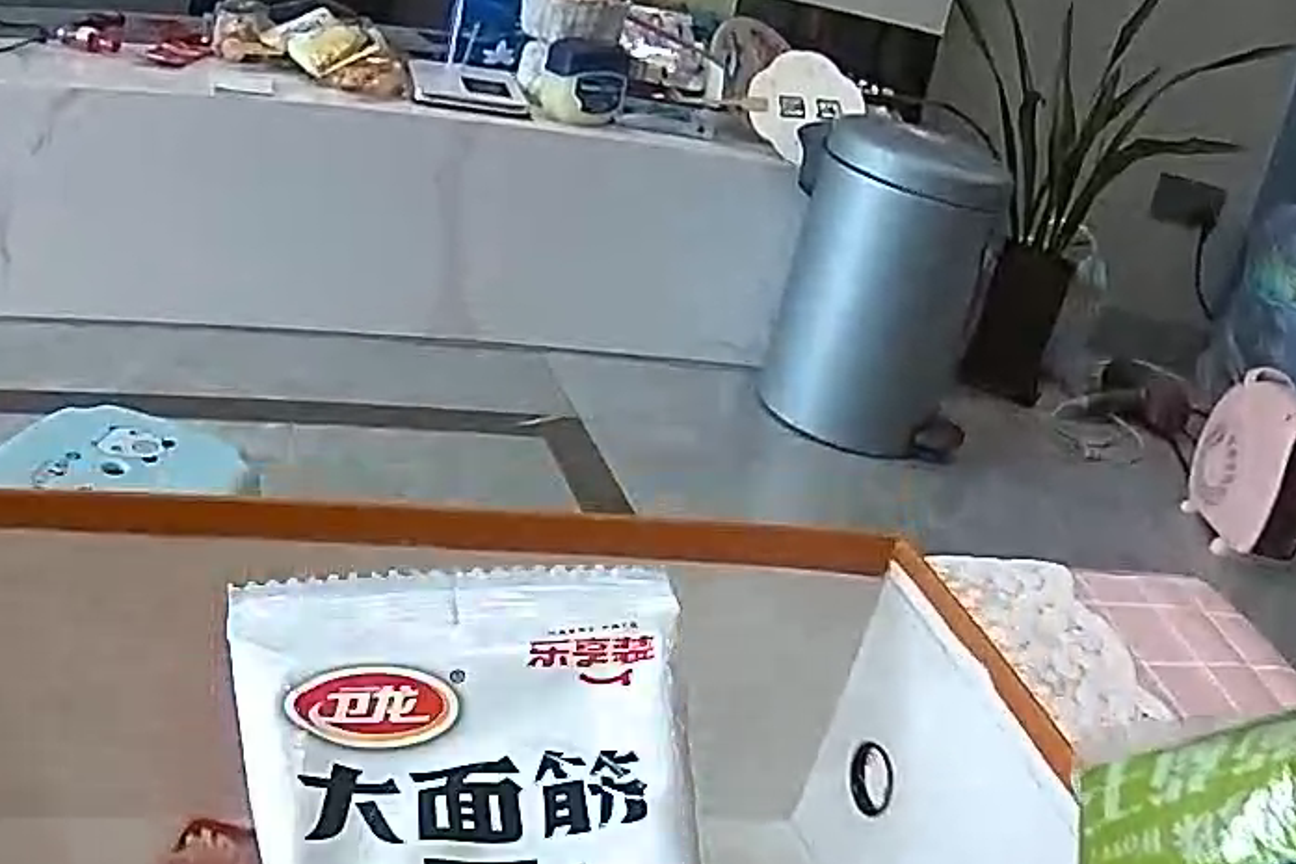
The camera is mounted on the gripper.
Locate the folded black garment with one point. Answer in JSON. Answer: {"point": null}
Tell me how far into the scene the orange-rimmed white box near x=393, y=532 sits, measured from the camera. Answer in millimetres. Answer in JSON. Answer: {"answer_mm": 360}
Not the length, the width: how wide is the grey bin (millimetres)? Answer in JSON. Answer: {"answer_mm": 235}
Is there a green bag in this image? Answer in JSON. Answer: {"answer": true}
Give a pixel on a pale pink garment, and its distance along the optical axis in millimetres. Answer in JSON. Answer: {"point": null, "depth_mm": null}
